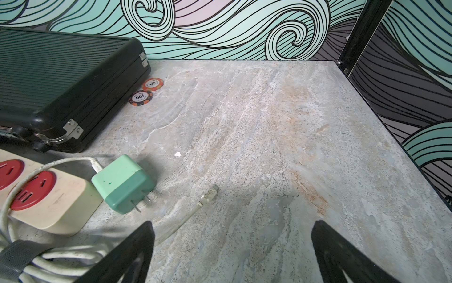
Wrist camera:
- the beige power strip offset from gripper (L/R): 6 inches to the left
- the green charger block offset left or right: 4 inches to the left
